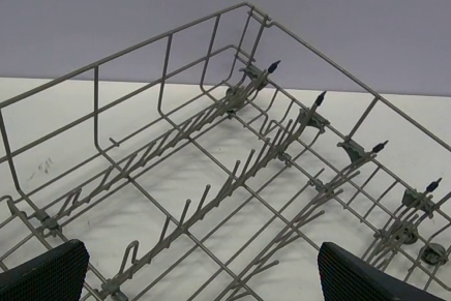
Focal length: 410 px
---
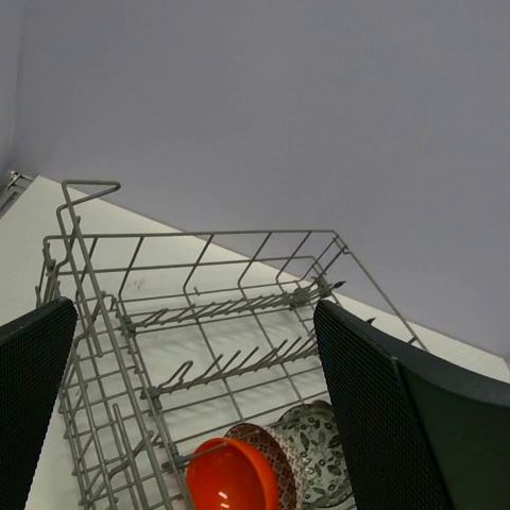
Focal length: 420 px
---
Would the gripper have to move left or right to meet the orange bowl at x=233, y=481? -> Right
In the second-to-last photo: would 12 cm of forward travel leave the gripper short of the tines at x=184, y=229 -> Yep
